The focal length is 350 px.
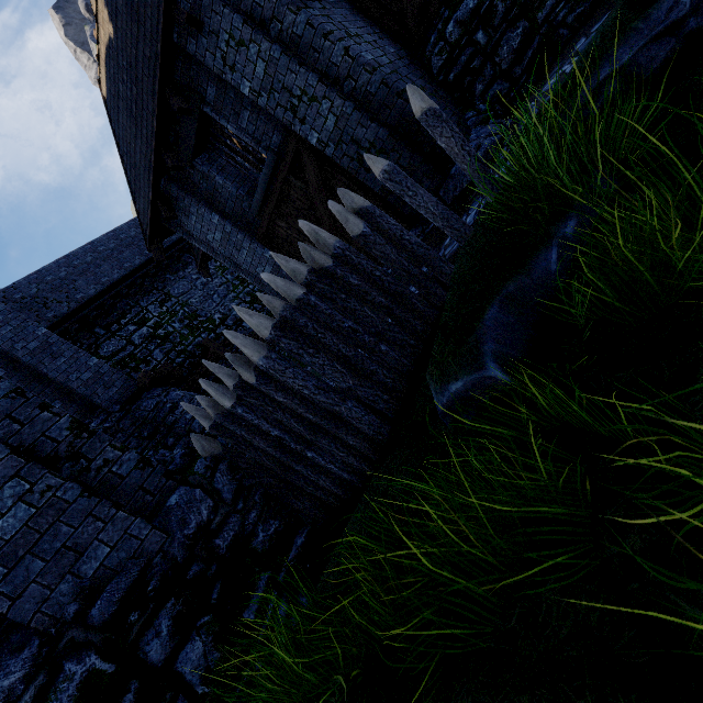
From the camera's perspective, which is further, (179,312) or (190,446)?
(179,312)

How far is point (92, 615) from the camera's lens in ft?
9.67

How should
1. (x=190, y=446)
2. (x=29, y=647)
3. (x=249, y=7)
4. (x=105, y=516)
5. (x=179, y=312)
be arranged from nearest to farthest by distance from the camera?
(x=29, y=647), (x=105, y=516), (x=249, y=7), (x=190, y=446), (x=179, y=312)

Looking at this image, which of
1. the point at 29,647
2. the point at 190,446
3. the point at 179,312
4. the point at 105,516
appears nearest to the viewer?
the point at 29,647

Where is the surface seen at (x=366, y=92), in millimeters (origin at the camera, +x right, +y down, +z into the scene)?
(258, -4499, 6113)

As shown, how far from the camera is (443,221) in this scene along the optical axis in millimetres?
4367

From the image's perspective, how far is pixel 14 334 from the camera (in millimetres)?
9133

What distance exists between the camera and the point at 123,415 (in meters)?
9.20

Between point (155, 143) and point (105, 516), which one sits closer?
point (105, 516)

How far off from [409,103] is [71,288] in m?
17.9

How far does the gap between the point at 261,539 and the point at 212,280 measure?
20.0 metres

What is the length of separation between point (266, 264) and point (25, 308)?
44.3 ft

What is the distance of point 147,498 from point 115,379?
7362 millimetres

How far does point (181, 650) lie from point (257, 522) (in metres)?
1.27

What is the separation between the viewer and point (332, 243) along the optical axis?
3.93 m

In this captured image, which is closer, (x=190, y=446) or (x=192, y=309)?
(x=190, y=446)

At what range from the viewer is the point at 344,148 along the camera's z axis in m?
6.65

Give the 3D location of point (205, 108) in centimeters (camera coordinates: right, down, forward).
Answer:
(-296, -494, 714)

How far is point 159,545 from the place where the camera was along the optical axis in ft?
11.4

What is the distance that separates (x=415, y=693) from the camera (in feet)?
5.57

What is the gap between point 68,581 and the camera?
3062 millimetres

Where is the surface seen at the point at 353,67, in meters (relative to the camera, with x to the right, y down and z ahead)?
(0.03, -4.79, 5.93)

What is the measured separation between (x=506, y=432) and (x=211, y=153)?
9.01 metres
